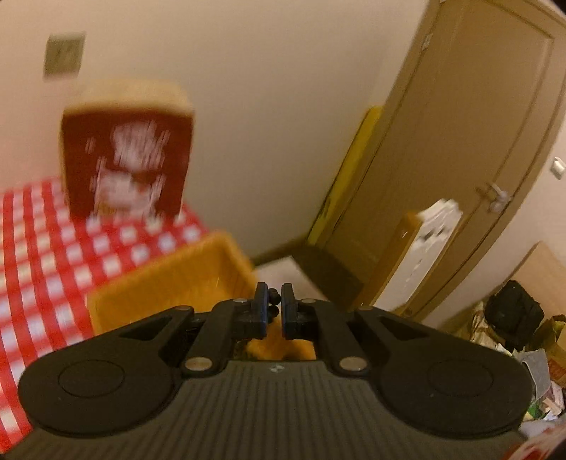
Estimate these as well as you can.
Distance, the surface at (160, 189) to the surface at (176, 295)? Roughly 0.208 metres in a straight line.
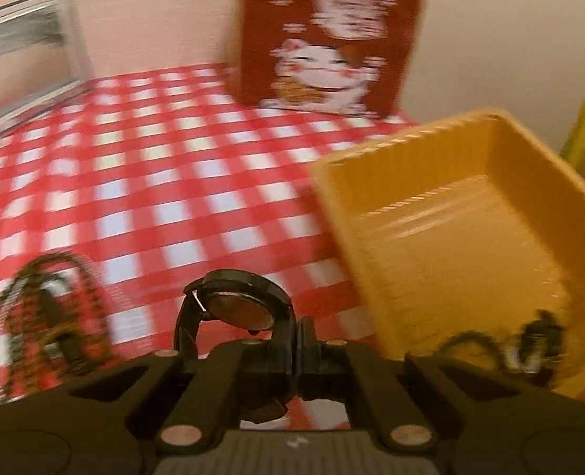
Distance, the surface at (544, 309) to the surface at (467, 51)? Roughly 0.792 metres in a straight line.
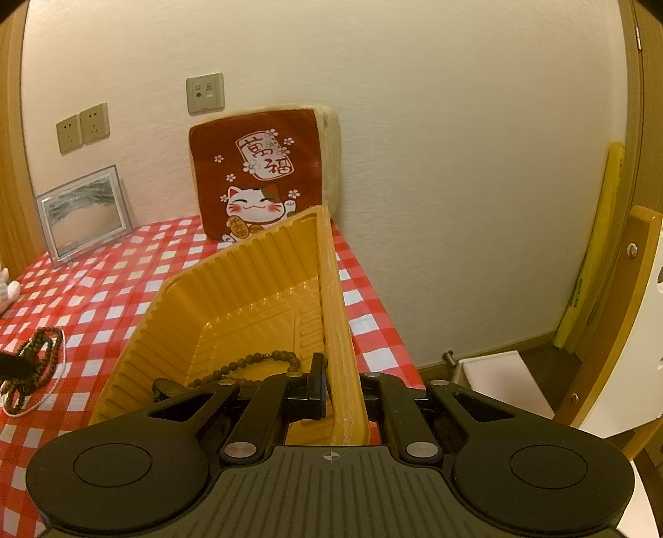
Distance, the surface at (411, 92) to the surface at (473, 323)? Roughly 0.851 metres in a straight line.
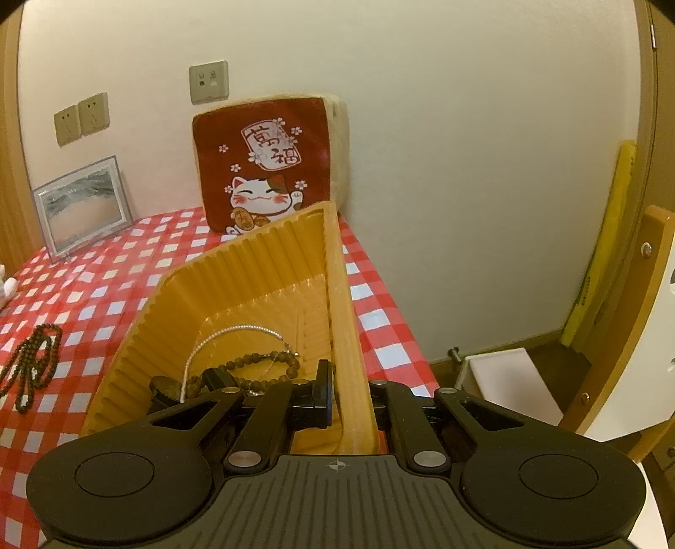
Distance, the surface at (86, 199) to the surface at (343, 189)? Roughly 0.562 metres in a straight line.
